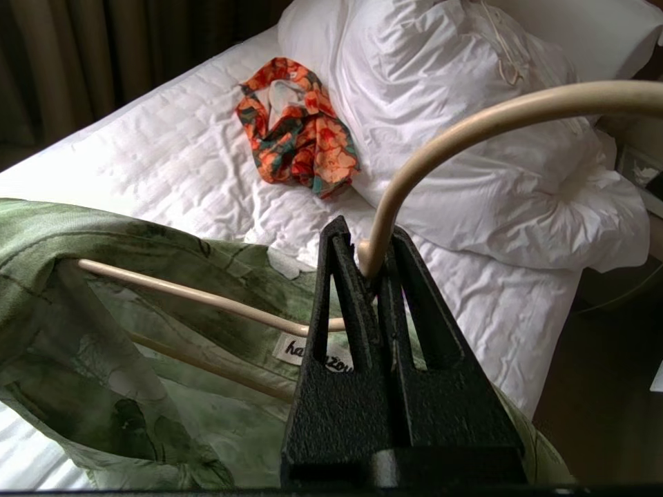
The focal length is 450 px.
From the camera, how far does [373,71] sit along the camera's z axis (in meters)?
1.030

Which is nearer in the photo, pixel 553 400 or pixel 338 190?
pixel 338 190

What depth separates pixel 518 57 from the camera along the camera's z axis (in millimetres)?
1047

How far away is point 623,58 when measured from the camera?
4.016 ft

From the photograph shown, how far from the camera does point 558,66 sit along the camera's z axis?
3.908ft

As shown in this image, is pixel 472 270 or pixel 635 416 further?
pixel 635 416

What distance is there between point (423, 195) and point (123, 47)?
135.7 centimetres

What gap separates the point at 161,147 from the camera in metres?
1.055

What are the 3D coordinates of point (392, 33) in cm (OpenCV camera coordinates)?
(13.5, -47.4, 97.8)

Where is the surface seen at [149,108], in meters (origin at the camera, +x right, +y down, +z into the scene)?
(-0.456, -0.352, 1.113)

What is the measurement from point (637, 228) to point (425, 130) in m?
0.659

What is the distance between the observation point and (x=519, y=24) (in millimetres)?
1158

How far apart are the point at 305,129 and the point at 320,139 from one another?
4.3 centimetres

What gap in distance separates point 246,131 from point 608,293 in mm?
1348

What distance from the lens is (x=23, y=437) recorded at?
26.36 inches

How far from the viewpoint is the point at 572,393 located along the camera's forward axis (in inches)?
67.12

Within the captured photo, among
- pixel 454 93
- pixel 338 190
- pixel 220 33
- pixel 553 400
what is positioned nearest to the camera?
pixel 454 93
